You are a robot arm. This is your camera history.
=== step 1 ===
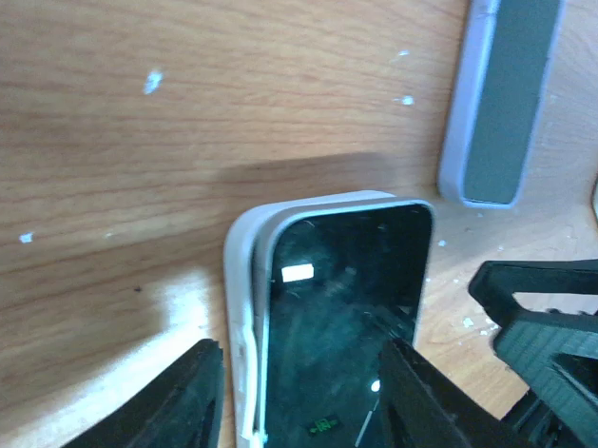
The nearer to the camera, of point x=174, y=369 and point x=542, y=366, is point x=174, y=369.
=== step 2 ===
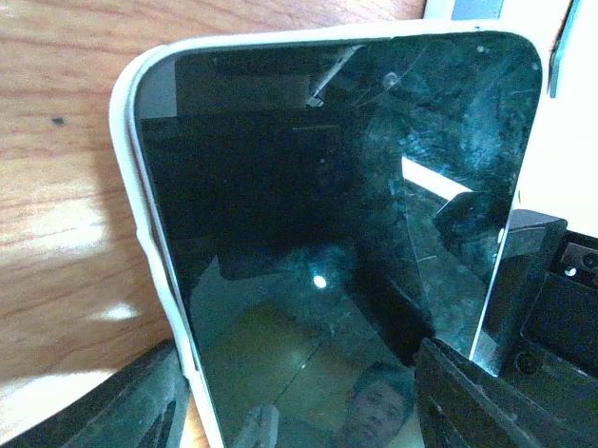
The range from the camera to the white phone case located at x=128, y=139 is 6.5 cm.
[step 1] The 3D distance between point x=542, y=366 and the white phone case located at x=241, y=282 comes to 9.3 cm.
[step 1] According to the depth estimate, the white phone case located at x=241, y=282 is 10.4 cm from the camera.
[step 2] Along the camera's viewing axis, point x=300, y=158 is 7.3 cm out.
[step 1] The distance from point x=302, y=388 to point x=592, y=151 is 37.6 cm.
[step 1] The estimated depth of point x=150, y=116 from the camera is 9.0 cm.
